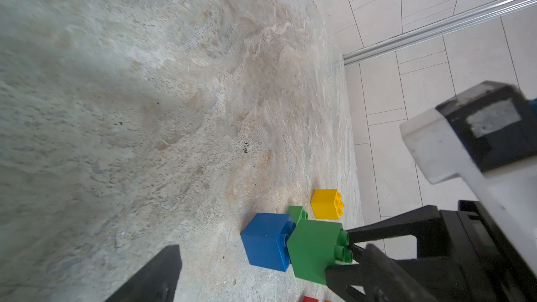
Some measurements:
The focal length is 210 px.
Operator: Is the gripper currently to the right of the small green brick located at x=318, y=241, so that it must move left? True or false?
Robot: False
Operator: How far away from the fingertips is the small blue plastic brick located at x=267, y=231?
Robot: About 8 centimetres
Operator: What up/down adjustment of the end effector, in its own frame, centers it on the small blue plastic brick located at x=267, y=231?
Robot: Down: 6 centimetres
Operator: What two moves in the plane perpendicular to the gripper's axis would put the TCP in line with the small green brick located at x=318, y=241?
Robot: Right: 4 centimetres, down: 6 centimetres
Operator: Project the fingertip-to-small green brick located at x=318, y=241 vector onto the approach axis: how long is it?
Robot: About 5 centimetres
